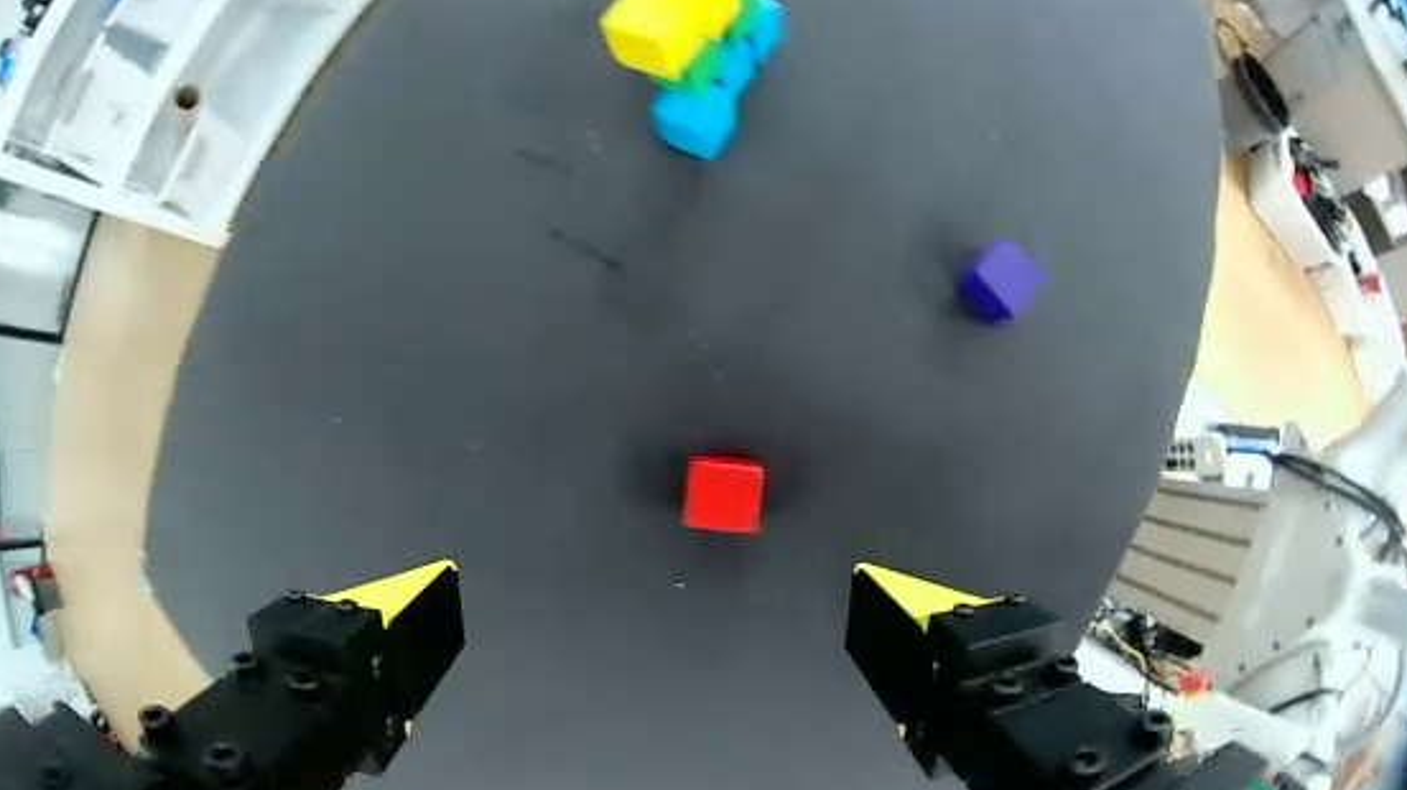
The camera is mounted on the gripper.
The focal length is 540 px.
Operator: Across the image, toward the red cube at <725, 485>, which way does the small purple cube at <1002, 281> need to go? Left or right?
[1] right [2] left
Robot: [2] left
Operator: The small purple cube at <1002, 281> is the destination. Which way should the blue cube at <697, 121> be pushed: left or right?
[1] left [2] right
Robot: [2] right
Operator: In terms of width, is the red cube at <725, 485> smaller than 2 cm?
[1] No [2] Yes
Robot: [1] No
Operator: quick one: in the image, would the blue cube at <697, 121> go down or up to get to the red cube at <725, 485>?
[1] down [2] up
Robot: [1] down
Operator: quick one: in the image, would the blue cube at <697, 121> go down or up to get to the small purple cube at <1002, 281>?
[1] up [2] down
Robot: [2] down
